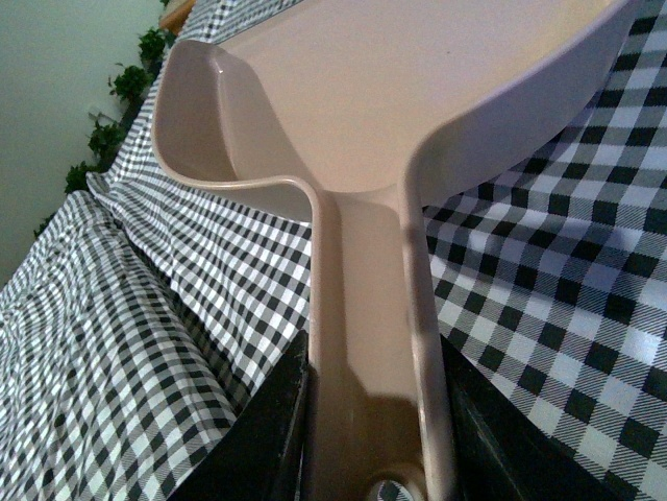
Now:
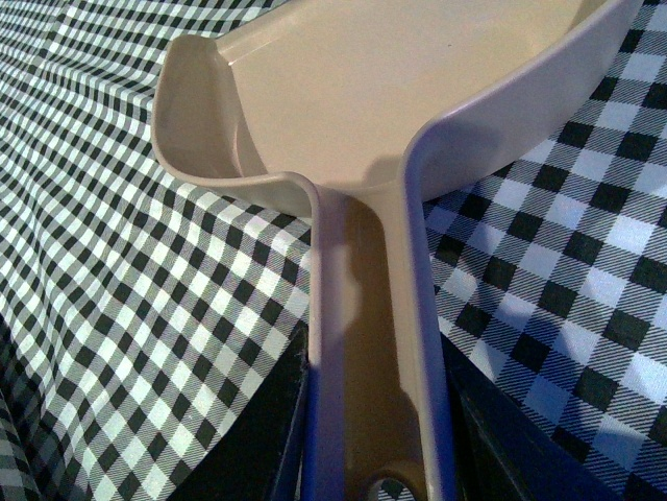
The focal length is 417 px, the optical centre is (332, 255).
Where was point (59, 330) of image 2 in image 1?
[241, 313]
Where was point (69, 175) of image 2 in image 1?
[238, 213]
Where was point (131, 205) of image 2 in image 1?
[286, 221]
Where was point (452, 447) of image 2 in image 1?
on the gripper
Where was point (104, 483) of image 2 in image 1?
hidden
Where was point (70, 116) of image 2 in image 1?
hidden
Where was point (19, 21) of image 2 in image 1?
hidden
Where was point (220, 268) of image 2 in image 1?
hidden
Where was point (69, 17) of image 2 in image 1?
hidden
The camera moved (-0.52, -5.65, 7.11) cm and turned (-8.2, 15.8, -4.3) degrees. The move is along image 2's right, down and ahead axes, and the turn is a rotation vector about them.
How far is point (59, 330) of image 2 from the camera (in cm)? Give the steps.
Match in image 1: (241, 313)
Lens distortion: small
Corrected for the turn = (241, 313) rotated by (8.2, -15.8, 4.3) degrees = (108, 243)
Shift in y = 243 - 330 = -87 px
Pixels from centre = 243 - 255 = -12 px
Depth = (focal length * move down - pixels from centre * move ahead) / shift = (417 * (-5.65) - (-12) * 7.11) / (-87) = (-2356.05 - (-85.32)) / (-87) = -2270.73 / (-87) = 26.1 cm
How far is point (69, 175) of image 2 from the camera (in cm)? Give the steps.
Match in image 1: (238, 213)
Lens distortion: small
Corrected for the turn = (238, 213) rotated by (8.2, -15.8, 4.3) degrees = (107, 130)
Shift in y = 130 - 175 = -45 px
Pixels from centre = 130 - 255 = -125 px
Depth = (focal length * move down - pixels from centre * move ahead) / shift = (417 * (-5.65) - (-125) * 7.11) / (-45) = (-2356.05 - (-888.75)) / (-45) = -1467.3 / (-45) = 32.6 cm
